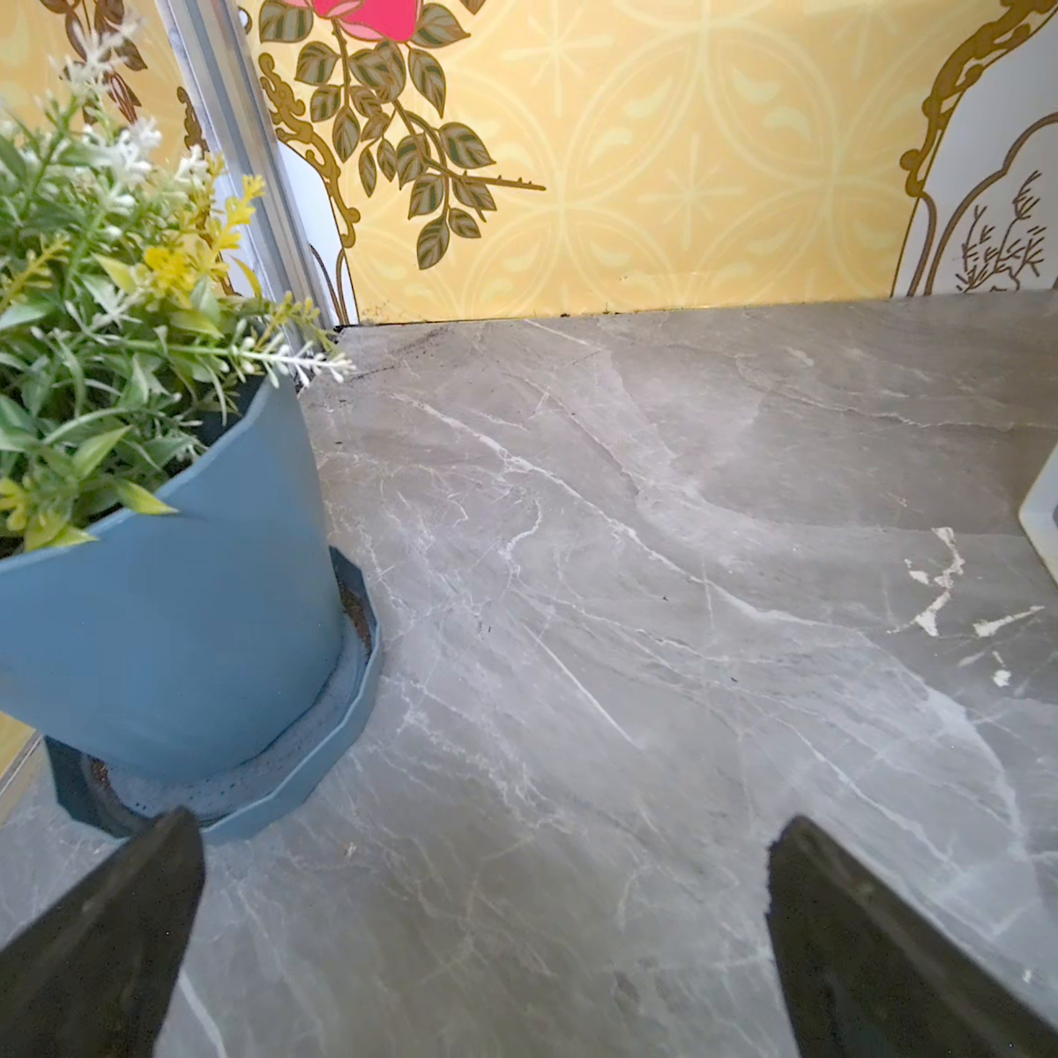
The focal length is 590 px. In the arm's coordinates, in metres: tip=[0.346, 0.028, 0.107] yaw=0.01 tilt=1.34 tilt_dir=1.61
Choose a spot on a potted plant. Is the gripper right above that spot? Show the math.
Potted plant: pixel (168, 597)
Spot straight below the gripper: (523, 1019)
Gap right in the image ≈ -0.081 m
Gap up in the image ≈ 0.066 m
Image right, in the arm's axes = (cos(yaw), sin(yaw)) = (cos(0.01), sin(0.01)) = (1.000, 0.010)
Image up, in the arm's axes = (-sin(yaw), cos(yaw)) = (-0.010, 1.000)
Move = gap right × image right + gap up × image up = -0.081 × (1.000, 0.010) + 0.066 × (-0.010, 1.000) = (-0.082, 0.065) m
Target = tip + move = (0.346, 0.028) + (-0.082, 0.065) = (0.264, 0.093) m
Length of the move = √((-0.082)² + 0.065²) = 0.105 m
Lined up (within 0.02 m)? 0.105 ≥ 0.02, so no
